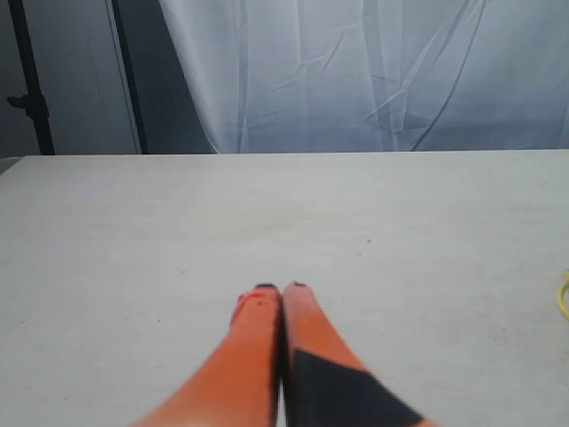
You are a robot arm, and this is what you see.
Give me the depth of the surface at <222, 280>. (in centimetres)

44.1 centimetres

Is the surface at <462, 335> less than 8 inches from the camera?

no

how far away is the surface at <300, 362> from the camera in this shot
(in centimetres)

8.2 centimetres

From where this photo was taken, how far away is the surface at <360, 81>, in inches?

28.2 inches

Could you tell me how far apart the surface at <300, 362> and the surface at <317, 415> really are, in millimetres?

16 millimetres

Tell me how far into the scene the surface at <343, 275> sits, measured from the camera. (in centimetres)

44.2 centimetres

